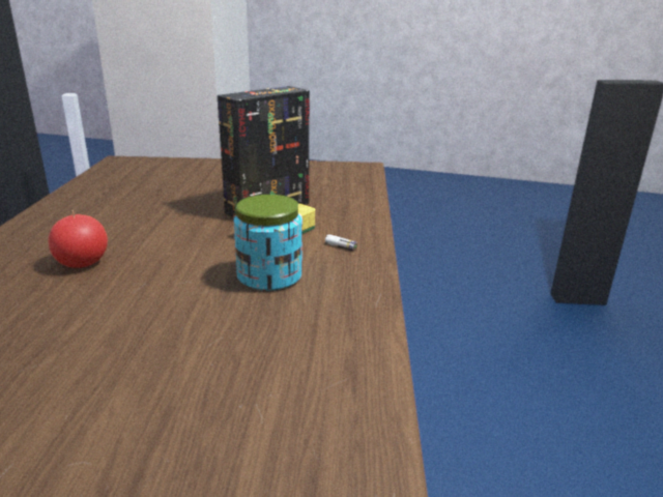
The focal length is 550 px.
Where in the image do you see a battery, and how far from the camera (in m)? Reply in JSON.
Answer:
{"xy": [341, 242], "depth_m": 0.846}

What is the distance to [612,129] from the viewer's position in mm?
1922

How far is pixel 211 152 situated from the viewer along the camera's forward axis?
7.174 ft

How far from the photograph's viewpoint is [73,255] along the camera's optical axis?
737 mm

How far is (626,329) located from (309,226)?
1629mm

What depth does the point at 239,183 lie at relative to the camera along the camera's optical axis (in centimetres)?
90.9

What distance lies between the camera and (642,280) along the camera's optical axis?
7.918ft

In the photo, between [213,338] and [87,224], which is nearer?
[213,338]

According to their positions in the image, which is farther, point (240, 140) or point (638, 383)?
point (638, 383)

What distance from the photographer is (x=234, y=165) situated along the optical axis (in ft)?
2.971

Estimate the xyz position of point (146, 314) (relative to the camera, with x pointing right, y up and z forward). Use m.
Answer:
(-0.229, -0.081, 0.667)

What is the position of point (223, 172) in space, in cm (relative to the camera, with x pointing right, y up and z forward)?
(-18.8, 13.2, 94.1)

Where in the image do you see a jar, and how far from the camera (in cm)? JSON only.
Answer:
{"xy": [268, 241], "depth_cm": 69.1}

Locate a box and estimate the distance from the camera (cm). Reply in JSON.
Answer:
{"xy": [264, 144], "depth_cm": 91.4}

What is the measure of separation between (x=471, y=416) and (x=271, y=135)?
1095 millimetres

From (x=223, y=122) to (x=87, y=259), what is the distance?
1.024ft

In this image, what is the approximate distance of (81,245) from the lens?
2.417 feet

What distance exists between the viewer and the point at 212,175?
1176 mm

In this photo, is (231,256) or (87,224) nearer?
(87,224)

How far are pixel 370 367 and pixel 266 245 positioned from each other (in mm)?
208
